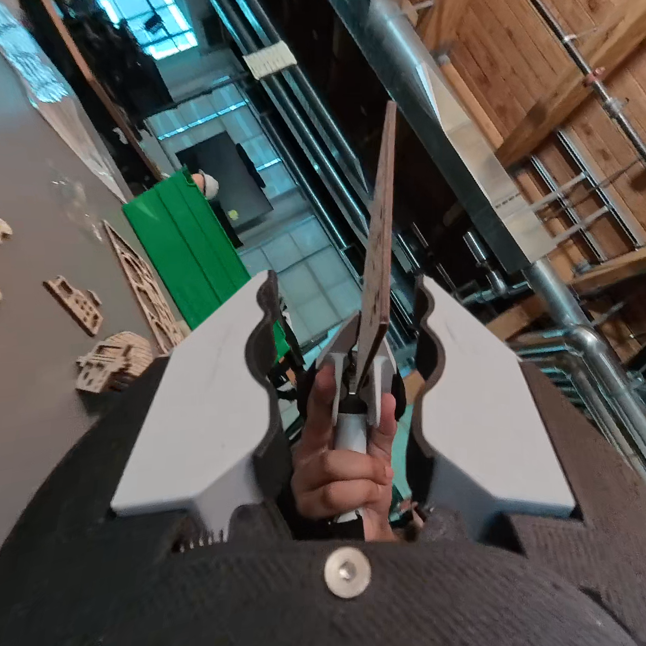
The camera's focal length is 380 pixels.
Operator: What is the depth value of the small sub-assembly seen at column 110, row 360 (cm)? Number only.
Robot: 18.6
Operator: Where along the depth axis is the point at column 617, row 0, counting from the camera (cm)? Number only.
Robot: 200.7
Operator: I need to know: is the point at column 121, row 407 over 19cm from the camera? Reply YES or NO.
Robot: NO.
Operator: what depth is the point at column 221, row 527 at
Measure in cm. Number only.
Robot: 6.8
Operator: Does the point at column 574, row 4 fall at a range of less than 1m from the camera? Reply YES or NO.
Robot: NO.
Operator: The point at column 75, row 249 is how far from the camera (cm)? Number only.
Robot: 28.7
